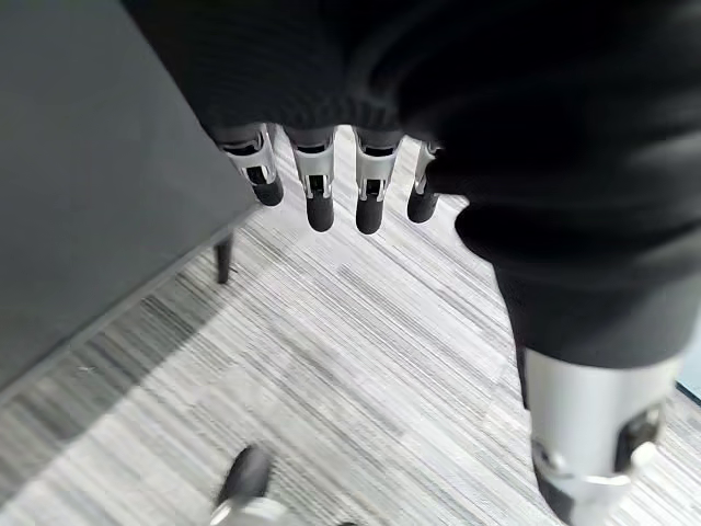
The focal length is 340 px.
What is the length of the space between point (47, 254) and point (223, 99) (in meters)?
0.283

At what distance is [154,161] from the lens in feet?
0.932

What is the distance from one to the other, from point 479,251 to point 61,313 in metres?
0.393

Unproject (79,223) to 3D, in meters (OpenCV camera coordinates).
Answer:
(-0.216, -0.047, 0.265)

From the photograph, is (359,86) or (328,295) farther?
(328,295)

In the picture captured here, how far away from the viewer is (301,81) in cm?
6.4

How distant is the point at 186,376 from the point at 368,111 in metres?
0.634

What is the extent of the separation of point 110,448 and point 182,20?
0.647 m

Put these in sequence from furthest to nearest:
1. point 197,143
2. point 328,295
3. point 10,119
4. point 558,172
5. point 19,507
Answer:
point 328,295, point 19,507, point 197,143, point 10,119, point 558,172

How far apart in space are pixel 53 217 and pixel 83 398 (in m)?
0.423

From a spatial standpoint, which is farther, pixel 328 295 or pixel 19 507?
pixel 328 295

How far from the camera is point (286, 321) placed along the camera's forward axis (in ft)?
2.280

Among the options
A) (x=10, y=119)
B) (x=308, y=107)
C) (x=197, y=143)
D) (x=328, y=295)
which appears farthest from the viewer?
(x=328, y=295)

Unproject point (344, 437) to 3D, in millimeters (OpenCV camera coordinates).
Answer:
(-25, 284, 631)

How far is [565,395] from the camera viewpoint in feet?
0.250

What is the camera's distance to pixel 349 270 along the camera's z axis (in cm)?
79.8

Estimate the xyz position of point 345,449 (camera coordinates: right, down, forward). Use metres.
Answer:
(-0.023, 0.302, 0.623)

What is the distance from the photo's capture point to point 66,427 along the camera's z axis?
0.511 meters

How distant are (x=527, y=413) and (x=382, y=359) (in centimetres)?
35.9

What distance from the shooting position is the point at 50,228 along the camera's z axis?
0.248 m

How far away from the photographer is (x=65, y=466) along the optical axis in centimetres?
49.1

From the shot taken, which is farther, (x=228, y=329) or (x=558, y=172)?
(x=228, y=329)

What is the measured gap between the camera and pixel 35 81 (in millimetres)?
178
